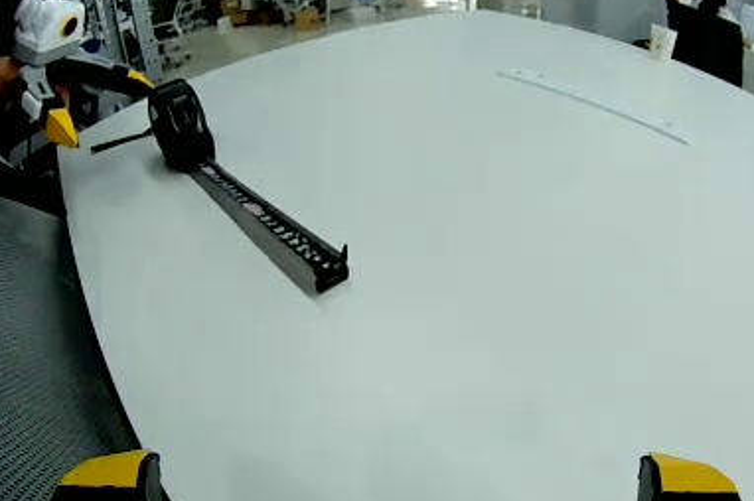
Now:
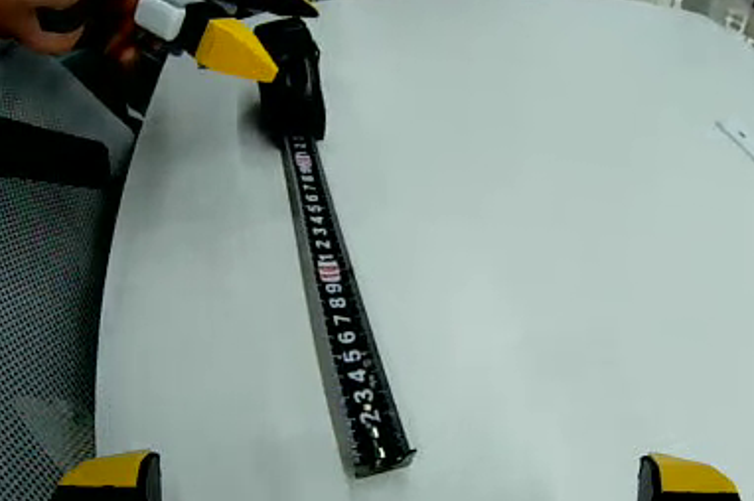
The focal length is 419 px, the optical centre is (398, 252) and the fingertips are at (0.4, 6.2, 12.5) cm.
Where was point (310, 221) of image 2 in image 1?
[238, 208]
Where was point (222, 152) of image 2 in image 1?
[138, 189]
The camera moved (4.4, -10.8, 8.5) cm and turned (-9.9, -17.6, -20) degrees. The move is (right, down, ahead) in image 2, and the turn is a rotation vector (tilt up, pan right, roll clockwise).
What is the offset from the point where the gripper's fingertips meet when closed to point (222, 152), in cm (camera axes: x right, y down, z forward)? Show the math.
Same point in image 1: (138, 189)
Lens distortion: too large to triangulate
Depth by eye ≈ 28.7 cm
Right of the camera ≈ -13.2 cm
Down from the camera ≈ -7.4 cm
Offset = (right, down, depth) - fingertips = (-13.2, -7.4, 28.7) - (0.4, 6.2, 12.5) = (-13.6, -13.6, 16.2) cm
Would closing now pinch that exact spot? no
